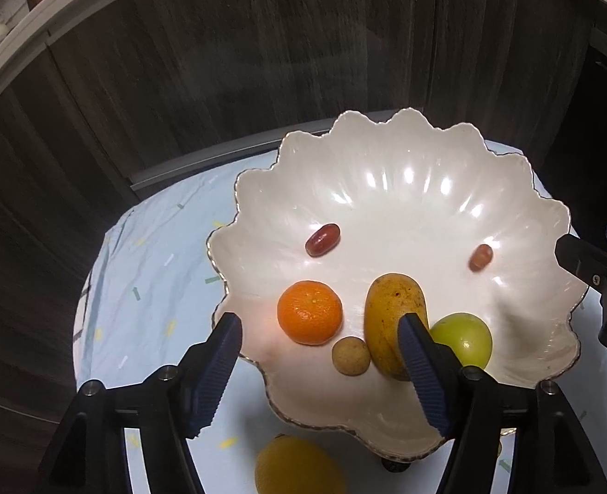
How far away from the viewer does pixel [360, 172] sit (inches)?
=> 10.4 inches.
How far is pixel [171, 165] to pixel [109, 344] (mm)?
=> 343 millimeters.
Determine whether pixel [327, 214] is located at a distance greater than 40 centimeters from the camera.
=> No.
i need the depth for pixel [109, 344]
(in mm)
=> 223 millimeters.
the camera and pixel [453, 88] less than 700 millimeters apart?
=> Yes.
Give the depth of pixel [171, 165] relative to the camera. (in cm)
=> 46.1 centimeters.
